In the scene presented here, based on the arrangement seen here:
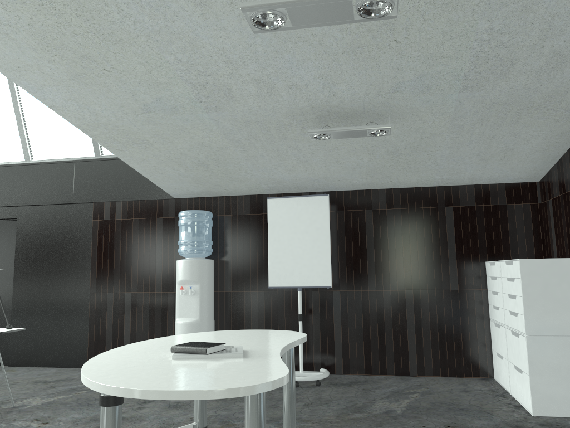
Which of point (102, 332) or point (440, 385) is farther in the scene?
point (102, 332)

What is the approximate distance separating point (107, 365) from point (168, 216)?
3.99 meters

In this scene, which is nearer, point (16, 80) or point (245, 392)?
point (245, 392)

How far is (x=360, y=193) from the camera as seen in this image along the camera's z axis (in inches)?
215

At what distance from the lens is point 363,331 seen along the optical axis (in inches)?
208

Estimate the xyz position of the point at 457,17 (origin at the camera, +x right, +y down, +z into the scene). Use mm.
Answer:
(933, -1059, 2665)

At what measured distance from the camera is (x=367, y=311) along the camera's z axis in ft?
17.4

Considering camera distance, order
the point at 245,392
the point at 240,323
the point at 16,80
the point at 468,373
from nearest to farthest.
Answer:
the point at 245,392 < the point at 16,80 < the point at 468,373 < the point at 240,323

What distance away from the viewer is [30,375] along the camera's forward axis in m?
5.49

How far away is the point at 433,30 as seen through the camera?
2776mm

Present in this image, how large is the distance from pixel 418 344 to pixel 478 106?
2.67m

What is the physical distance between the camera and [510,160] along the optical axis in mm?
4584

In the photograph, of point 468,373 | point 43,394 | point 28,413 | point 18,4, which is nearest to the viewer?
point 18,4

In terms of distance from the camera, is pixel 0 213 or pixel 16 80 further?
pixel 0 213

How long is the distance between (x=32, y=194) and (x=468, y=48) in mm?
5491

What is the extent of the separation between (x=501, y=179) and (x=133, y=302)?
4.31 meters

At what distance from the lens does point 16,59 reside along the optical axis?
122 inches

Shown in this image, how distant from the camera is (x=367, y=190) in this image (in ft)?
17.9

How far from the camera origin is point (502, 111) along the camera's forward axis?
366 cm

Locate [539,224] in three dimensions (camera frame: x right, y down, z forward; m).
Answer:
(2.61, 0.11, 5.07)

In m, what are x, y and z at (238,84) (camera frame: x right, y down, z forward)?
(-0.32, -0.88, 3.35)

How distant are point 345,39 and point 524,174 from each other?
2.98 meters

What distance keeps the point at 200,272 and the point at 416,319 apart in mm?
2333
